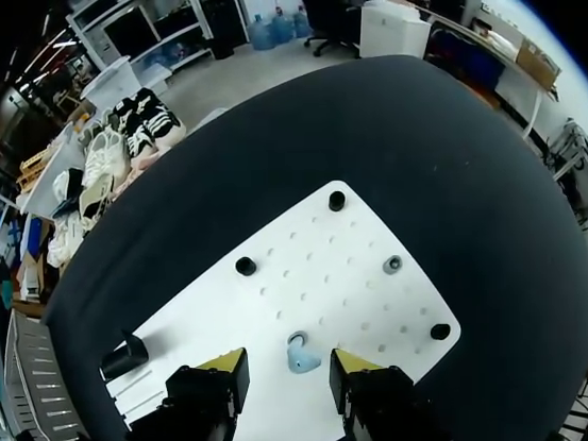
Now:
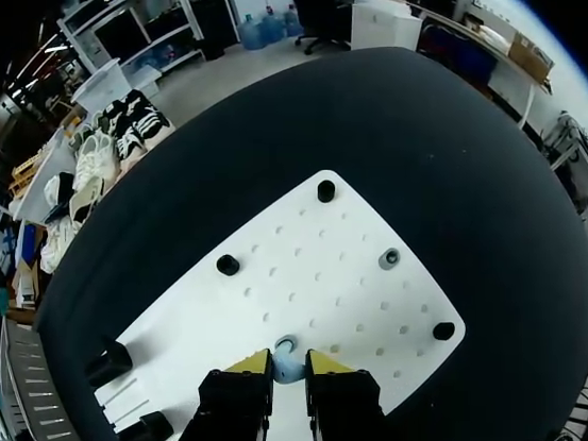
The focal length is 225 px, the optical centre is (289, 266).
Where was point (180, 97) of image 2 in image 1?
[190, 95]
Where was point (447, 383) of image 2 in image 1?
[443, 380]
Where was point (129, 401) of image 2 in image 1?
[142, 392]
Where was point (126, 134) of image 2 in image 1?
[136, 132]
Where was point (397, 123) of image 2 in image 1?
[404, 135]
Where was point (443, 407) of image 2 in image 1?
[439, 403]
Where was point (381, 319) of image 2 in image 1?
[383, 319]
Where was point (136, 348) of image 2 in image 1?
[153, 341]
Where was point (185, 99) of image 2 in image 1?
[194, 98]
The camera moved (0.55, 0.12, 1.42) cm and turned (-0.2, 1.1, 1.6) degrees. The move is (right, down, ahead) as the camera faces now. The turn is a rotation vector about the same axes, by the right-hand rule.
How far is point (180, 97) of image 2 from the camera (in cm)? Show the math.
Match in image 1: (190, 95)
Lens distortion: too large to triangulate
Depth ≈ 143.6 cm
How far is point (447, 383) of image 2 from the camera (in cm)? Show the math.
Match in image 1: (443, 380)
Lens distortion: too large to triangulate
Depth ≈ 11.6 cm
